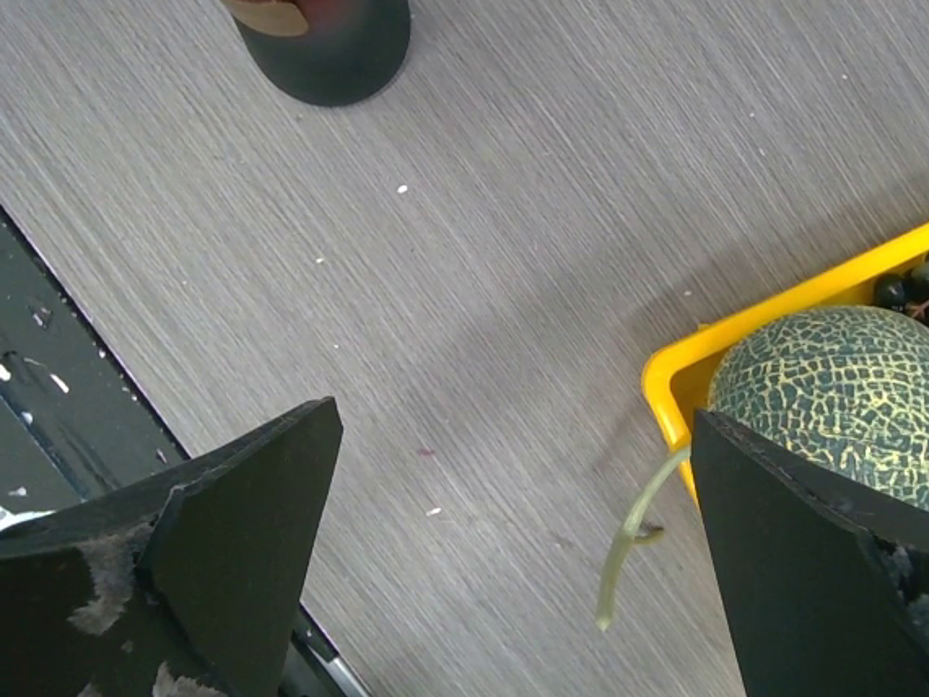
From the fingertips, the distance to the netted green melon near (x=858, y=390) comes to 14.9 centimetres.
